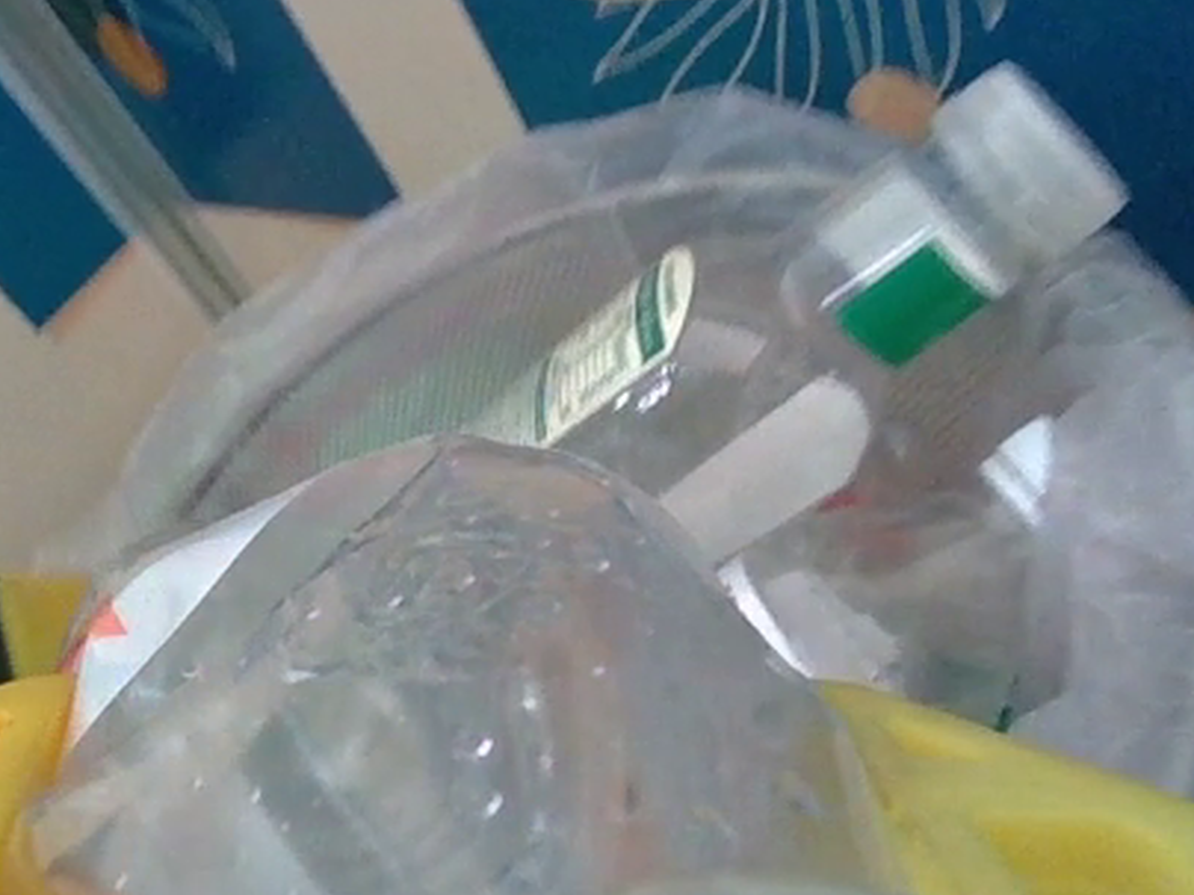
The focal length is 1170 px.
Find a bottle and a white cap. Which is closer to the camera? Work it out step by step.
Bottle: at (666, 391), depth ≈ 26.6 cm
White cap: at (1009, 140), depth ≈ 23.5 cm
Comparison: 23.5 < 26.6
Answer: white cap
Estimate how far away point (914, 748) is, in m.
0.08
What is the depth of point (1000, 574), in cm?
24.9
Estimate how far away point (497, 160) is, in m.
0.34
